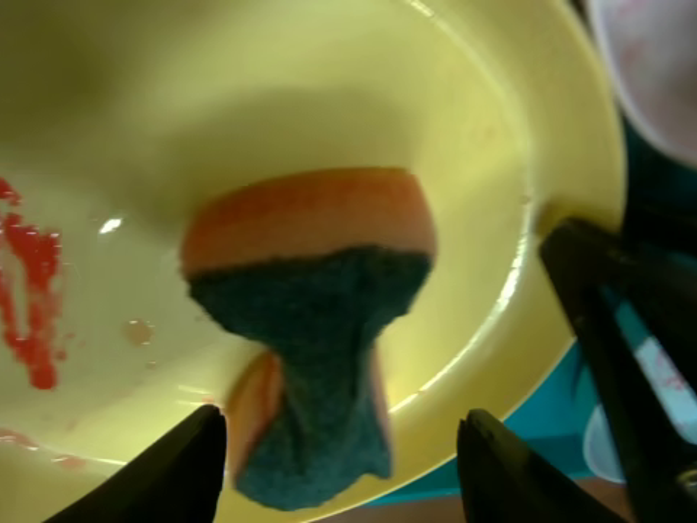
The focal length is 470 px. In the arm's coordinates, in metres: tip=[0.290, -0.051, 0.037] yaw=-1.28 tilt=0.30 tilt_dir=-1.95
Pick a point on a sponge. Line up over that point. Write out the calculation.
Sponge: pixel (307, 254)
Where the gripper would land: (324, 380)
Offset right in the picture ≈ -0.002 m
Offset up in the picture ≈ 0.031 m
Picture right, in the arm's axes = (cos(yaw), sin(yaw)) = (cos(-1.28), sin(-1.28)) = (0.287, -0.958)
Picture up, in the arm's axes = (-sin(yaw), cos(yaw)) = (0.958, 0.287)
Move = offset right × picture right + offset up × picture up = -0.002 × (0.287, -0.958) + 0.031 × (0.958, 0.287) = (0.029, 0.011) m
Goal = tip + move = (0.290, -0.051) + (0.029, 0.011) = (0.319, -0.040) m
Length of the move = √(0.029² + 0.011²) = 0.031 m
Lined up already (within 0.02 m)? 0.031 ≥ 0.02, so no
